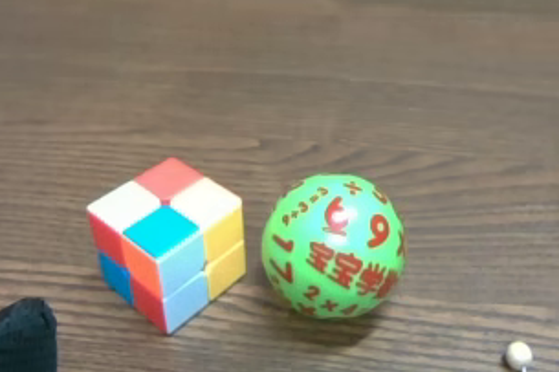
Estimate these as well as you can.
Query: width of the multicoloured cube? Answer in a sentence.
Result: The estimated width of the multicoloured cube is 2.8 inches.
